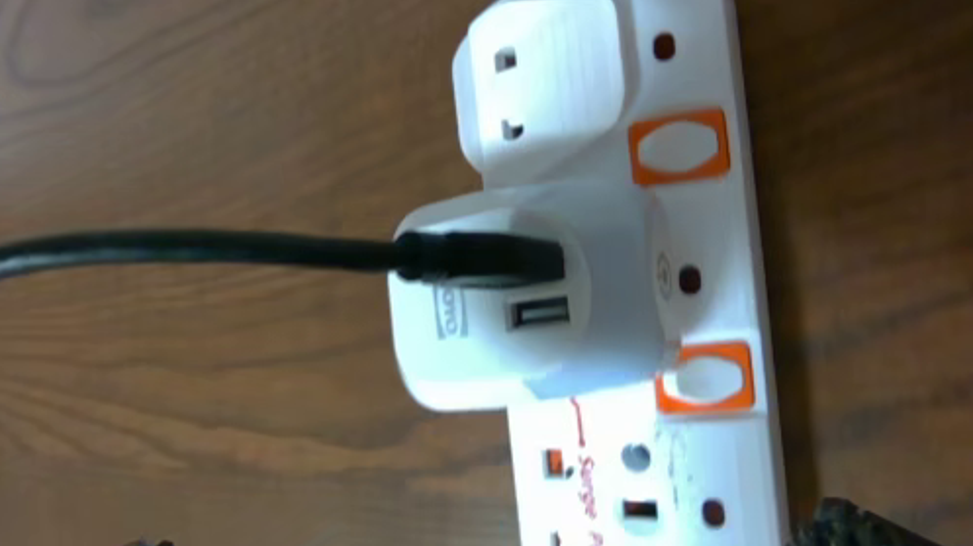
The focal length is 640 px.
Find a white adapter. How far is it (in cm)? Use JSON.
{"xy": [556, 339], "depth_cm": 13.0}
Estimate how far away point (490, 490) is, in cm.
21.0
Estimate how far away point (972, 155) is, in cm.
13.7
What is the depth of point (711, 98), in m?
0.14
